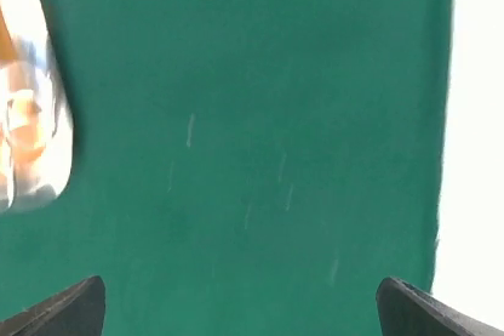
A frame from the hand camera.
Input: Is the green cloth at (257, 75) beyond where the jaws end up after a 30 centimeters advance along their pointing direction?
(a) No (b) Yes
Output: a
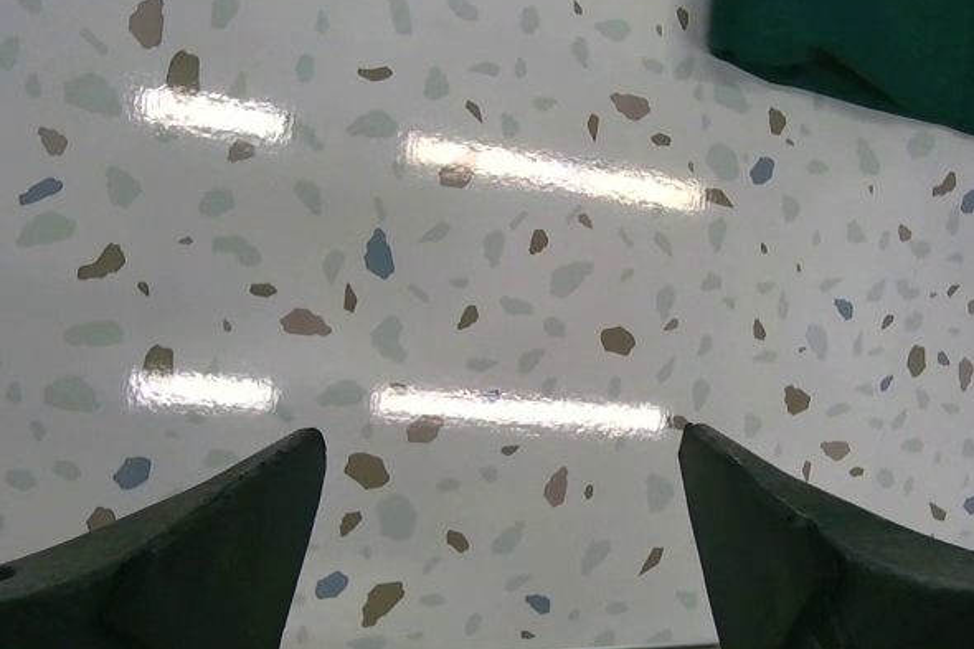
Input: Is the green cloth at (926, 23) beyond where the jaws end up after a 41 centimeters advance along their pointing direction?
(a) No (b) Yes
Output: a
